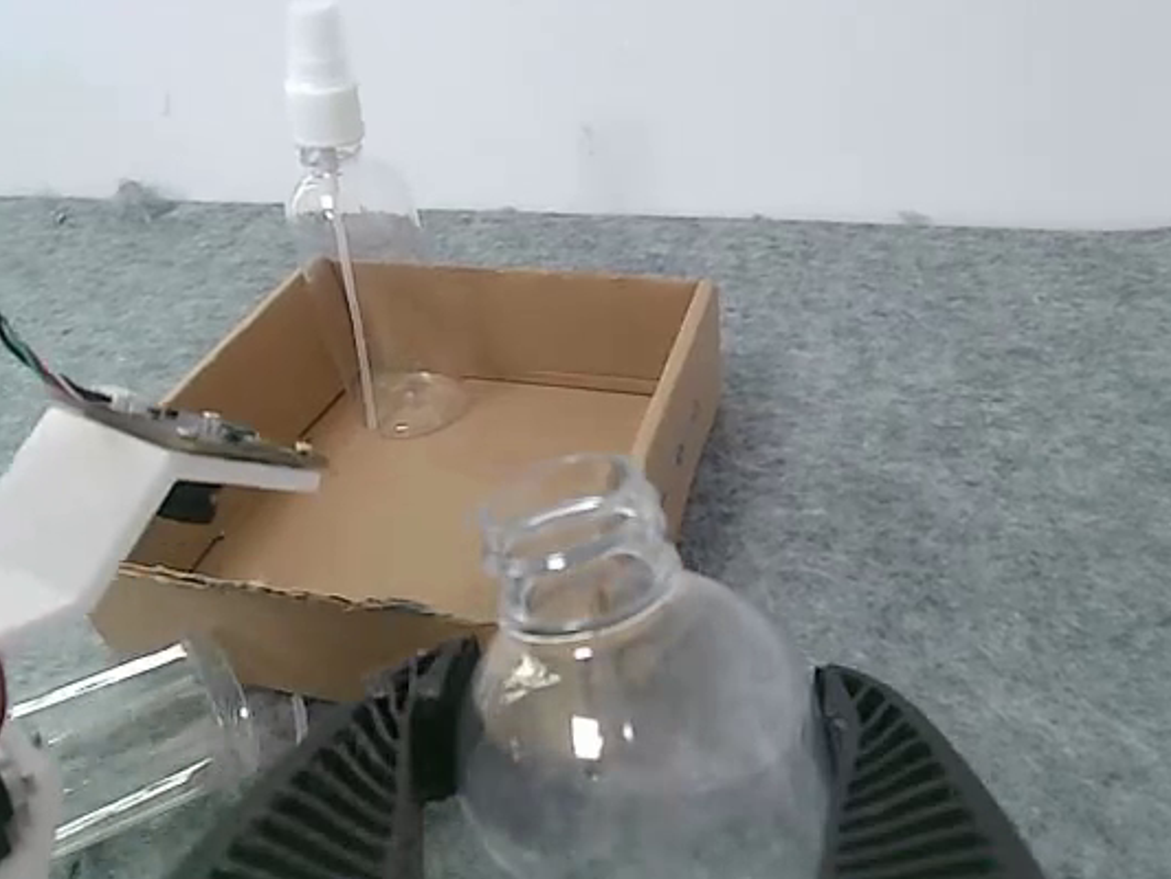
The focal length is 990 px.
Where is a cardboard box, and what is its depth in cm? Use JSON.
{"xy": [578, 374], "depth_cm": 38.7}
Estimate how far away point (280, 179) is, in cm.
53.0
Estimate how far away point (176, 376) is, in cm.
42.5
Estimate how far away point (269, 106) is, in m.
0.50
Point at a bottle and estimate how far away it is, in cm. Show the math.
Position in the image: (354, 218)
Opposite edges: (293, 235), (412, 203)
Size in the image = √((412 − 293)² + (235 − 203)²) = 123 px
Real size ≈ 4.1 cm
Depth = focal length × real size / size in the image = 990 × 4.1 / 123 = 33.0 cm
